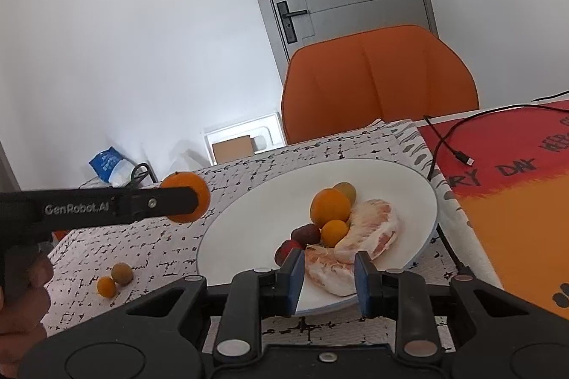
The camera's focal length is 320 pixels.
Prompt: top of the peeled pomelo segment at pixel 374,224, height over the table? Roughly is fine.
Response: 35 mm

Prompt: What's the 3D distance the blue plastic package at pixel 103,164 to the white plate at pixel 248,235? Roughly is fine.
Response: 1895 mm

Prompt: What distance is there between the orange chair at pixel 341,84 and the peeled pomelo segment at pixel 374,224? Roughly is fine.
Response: 570 mm

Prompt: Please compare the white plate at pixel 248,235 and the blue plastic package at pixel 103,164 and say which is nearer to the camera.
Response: the white plate

